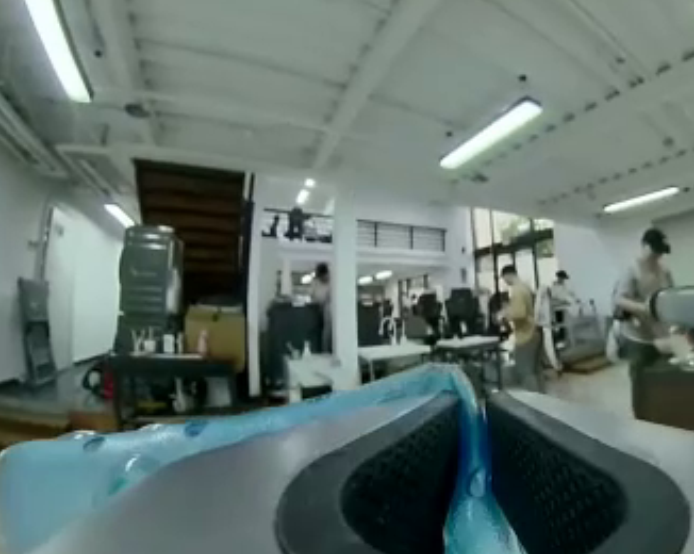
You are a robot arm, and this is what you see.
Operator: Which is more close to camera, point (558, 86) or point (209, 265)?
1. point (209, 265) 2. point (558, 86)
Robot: 2. point (558, 86)
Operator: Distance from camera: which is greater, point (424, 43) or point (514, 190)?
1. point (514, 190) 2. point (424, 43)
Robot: 1. point (514, 190)
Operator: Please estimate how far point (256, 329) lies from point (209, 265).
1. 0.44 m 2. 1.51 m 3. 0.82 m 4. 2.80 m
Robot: 2. 1.51 m
